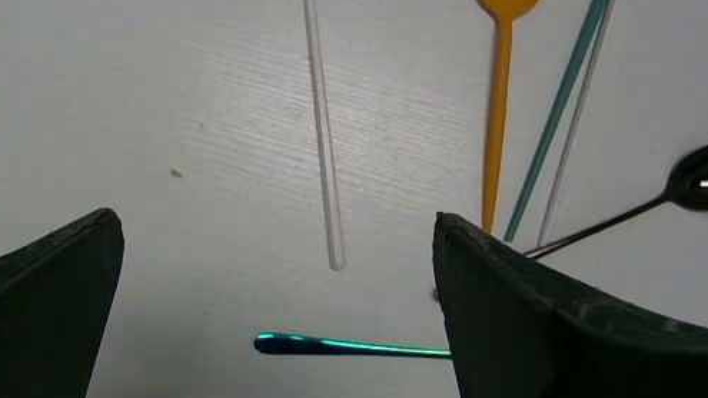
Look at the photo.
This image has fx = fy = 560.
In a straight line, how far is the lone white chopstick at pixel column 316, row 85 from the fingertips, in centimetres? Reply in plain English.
About 18.6 cm straight-line.

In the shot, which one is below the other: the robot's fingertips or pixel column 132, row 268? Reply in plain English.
Pixel column 132, row 268 appears below the robot's fingertips in the shot.

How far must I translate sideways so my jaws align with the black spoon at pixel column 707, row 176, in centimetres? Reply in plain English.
Around 24.3 cm right.

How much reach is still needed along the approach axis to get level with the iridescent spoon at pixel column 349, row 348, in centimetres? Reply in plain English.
Looks like 3.5 cm.

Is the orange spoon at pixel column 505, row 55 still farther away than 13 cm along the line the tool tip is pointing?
yep

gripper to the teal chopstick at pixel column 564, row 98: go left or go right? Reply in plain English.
I'm going with right.

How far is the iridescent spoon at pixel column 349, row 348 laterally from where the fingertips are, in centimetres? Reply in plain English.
Maybe 3.5 cm right.

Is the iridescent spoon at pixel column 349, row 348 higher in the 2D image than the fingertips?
Nope.

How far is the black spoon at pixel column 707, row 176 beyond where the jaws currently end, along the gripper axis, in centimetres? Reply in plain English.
Roughly 11.6 cm ahead of the tips.

